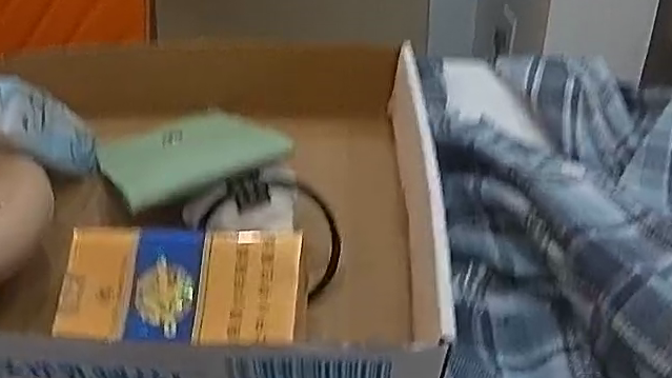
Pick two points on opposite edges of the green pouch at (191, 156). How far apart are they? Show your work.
Physical size ≈ 7.6 cm
Edge pixels: (106, 178), (285, 134)
Size in pixels = √((285 - 106)² + (178 - 134)²) = 184 px
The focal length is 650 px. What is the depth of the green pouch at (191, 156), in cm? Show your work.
Distance from the camera = focal length × physical size / size in pixels = 650 × 7.6 / 184 = 26.8 cm
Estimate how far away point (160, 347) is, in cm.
18.1
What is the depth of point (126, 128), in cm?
33.1
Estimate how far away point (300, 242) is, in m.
0.22
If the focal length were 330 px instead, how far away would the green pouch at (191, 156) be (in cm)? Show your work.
Distance from the camera = focal length × physical size / size in pixels = 330 × 7.6 / 184 = 13.6 cm
